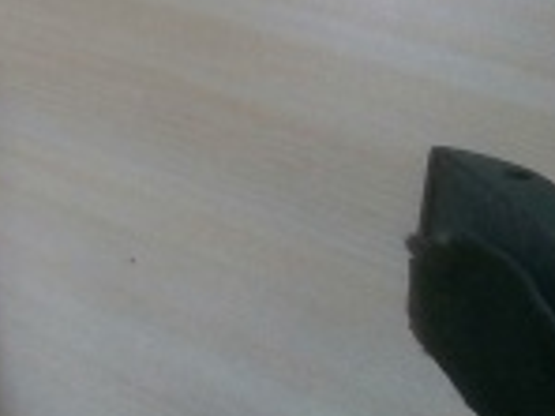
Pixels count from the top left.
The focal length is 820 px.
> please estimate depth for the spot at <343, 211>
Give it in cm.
Depth: 17 centimetres.
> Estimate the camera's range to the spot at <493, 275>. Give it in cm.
Roughly 9 centimetres from the viewpoint.
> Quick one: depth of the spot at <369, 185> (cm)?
18 centimetres or so.
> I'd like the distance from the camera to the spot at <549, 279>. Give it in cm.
Around 8 centimetres.
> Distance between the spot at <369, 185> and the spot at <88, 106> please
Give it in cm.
My estimate is 6 centimetres.
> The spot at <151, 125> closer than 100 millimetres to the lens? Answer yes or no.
no
